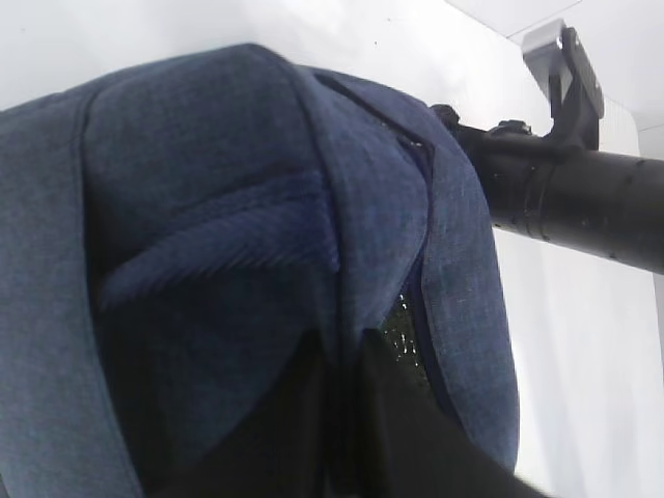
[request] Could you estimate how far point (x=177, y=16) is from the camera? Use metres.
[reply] around 0.332 metres
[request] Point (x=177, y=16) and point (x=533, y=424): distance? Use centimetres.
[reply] around 47.1 centimetres
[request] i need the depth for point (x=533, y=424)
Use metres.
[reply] around 0.500 metres
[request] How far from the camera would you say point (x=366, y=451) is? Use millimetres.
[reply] around 85 millimetres
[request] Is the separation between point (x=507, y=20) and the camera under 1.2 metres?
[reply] yes
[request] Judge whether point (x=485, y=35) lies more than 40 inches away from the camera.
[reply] no
